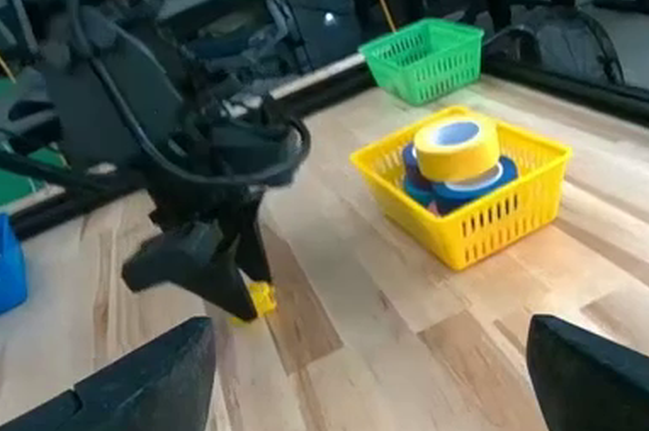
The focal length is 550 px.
To line up with the yellow basket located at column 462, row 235, the gripper must shift right.
Centering the tool tip on the tape located at column 456, row 143 calls for a sideways translation of 9 cm right.
For the fingertips to be even with the tape located at column 456, row 143, the arm must advance 32 cm.
The yellow basket lies ahead of the gripper tips, along the gripper axis, by 25 cm.
